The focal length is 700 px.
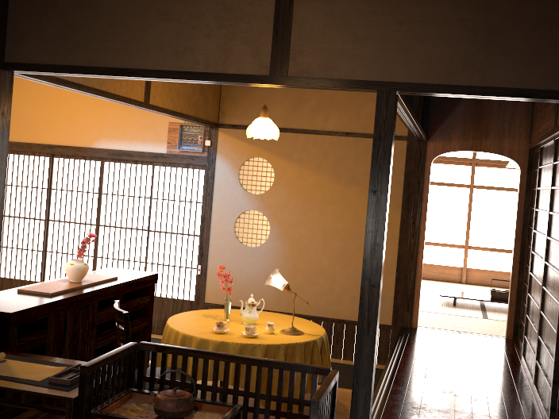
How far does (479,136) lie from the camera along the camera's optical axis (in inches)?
288

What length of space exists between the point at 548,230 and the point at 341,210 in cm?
273

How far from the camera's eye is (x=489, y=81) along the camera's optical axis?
3578 mm

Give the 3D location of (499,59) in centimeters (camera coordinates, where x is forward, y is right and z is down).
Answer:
(356, 113, -77)

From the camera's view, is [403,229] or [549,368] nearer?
[549,368]

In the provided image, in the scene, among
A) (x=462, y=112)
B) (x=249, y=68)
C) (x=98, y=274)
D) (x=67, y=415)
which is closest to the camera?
(x=67, y=415)

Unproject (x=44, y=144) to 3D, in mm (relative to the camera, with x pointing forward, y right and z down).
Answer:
(8573, -2831, -781)

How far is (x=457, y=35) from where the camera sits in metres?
3.61

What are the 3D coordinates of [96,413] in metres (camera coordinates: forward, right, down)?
(3.43, -0.87, 0.97)

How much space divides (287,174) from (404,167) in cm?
129

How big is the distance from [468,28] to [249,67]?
1.19 m

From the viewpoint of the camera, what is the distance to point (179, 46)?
3.99 m

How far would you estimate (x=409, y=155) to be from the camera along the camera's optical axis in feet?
24.6

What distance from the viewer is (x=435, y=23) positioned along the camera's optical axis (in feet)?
11.9

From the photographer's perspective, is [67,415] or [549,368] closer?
[67,415]

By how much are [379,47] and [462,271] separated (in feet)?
27.5

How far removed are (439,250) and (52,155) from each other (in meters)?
9.54

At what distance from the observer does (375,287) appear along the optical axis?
3742 millimetres

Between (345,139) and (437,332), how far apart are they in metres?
2.29

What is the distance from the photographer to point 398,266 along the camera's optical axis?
7.56 m

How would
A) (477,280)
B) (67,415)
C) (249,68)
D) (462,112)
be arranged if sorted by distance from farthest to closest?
(477,280), (462,112), (249,68), (67,415)

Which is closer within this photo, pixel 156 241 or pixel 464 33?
pixel 464 33

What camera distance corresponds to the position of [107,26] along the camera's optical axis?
4.10 m
